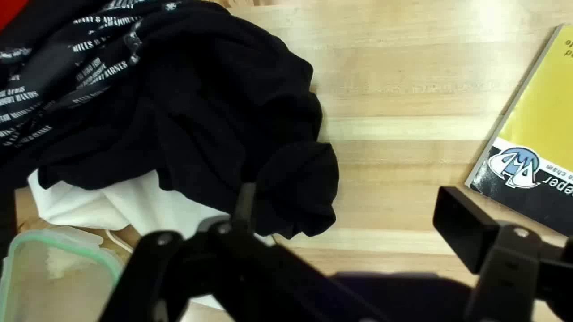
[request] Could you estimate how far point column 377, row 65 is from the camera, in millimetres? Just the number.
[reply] 372
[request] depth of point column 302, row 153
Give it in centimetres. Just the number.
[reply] 30
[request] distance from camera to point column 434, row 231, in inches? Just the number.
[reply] 15
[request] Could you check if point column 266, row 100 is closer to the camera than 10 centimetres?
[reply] No
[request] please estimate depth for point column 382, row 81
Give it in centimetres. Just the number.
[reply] 37
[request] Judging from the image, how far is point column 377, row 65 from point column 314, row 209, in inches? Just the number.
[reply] 7
